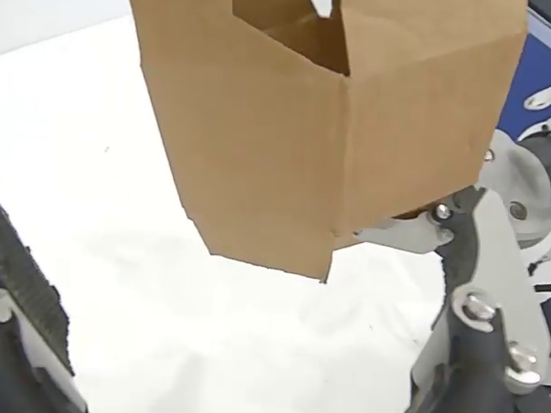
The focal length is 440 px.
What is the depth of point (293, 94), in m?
0.162
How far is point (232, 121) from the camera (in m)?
0.176
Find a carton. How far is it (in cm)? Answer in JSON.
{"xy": [322, 90], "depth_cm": 15.9}
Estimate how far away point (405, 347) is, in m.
0.427
